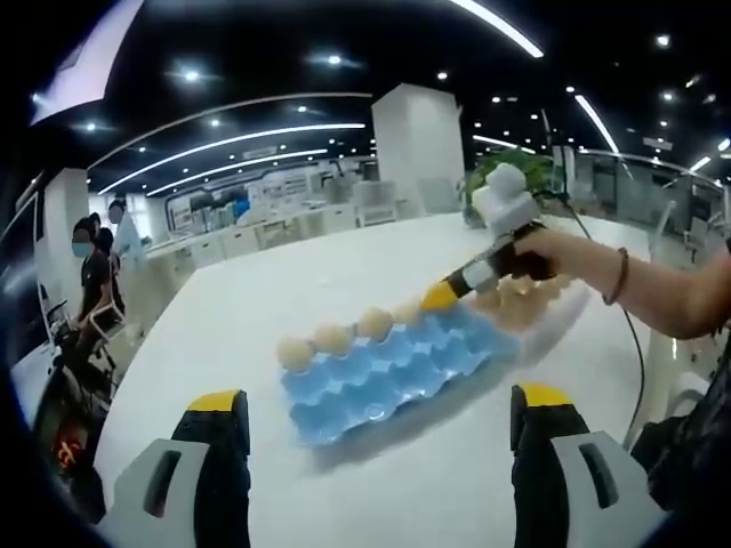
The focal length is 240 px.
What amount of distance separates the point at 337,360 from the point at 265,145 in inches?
226.50

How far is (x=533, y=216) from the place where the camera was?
228mm

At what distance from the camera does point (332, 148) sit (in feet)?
16.450

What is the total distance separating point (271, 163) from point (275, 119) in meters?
1.274

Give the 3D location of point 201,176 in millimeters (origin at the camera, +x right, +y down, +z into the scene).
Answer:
(-3938, -2289, 4112)

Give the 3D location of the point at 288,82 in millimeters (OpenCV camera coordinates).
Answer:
(-1320, -2959, 2628)

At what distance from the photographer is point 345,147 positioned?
5078mm

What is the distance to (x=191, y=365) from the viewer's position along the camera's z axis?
0.930ft

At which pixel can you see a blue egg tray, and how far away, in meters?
(390, 372), 0.220 meters

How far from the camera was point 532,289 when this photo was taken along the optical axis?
11.90 inches

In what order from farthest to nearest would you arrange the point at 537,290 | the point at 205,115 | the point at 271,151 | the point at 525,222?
the point at 271,151 → the point at 205,115 → the point at 537,290 → the point at 525,222

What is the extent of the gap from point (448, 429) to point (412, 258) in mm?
509

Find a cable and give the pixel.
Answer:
[641, 361]

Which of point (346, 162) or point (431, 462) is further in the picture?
point (346, 162)

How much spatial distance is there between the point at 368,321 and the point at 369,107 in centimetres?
499.6

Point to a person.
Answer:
[94,267]

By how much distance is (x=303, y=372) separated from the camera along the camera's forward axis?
0.770ft

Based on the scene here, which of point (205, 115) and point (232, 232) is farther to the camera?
point (205, 115)

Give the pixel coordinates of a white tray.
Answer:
(537, 306)

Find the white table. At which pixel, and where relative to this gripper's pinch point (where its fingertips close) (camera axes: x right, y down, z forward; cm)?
(275,297), offset (-21.8, -0.6, 38.3)

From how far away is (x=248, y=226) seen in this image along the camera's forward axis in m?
2.393

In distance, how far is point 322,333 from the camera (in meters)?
0.267
